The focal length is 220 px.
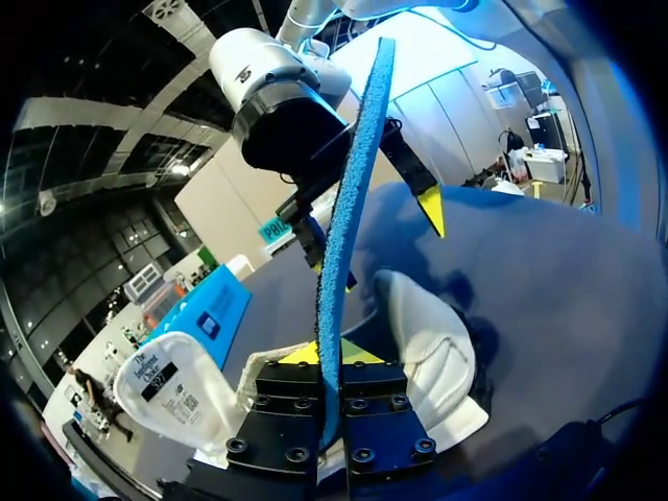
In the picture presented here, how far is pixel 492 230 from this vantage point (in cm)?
25.3

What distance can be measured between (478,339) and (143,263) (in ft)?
26.325

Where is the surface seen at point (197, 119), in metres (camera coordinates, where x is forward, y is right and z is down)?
(4.144, -3.511, -3.549)

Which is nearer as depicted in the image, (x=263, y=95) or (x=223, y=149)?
(x=263, y=95)

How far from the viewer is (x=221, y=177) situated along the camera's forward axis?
2140mm

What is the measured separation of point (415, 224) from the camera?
0.414 metres

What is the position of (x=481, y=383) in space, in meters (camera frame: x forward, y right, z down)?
(0.119, 0.114, 0.098)

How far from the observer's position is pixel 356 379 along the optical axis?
7.4 cm

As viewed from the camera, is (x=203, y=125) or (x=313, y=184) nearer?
(x=313, y=184)

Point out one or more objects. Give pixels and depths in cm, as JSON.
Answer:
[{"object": "blue-edged insole", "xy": [350, 208], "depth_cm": 7.1}]

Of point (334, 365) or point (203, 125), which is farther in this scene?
point (203, 125)

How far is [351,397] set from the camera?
0.071 metres

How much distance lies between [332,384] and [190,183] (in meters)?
2.813

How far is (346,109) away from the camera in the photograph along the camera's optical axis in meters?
1.712

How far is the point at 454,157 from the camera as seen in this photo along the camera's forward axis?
1913 millimetres

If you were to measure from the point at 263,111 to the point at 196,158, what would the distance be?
7359 mm

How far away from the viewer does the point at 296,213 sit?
19.8cm

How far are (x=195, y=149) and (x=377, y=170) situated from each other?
6173mm
